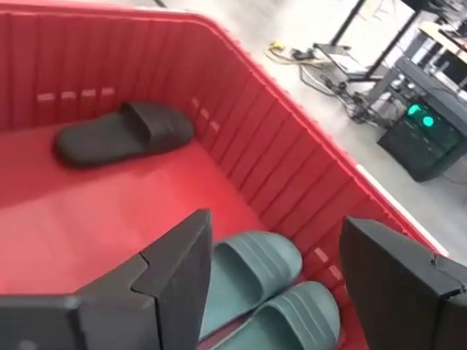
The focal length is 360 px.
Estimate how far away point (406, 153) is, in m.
2.724
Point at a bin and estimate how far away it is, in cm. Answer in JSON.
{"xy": [11, 66], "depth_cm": 45.2}
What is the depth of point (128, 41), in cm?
53.6
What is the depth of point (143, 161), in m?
0.600
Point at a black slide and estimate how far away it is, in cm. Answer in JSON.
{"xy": [145, 130], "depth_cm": 58.9}
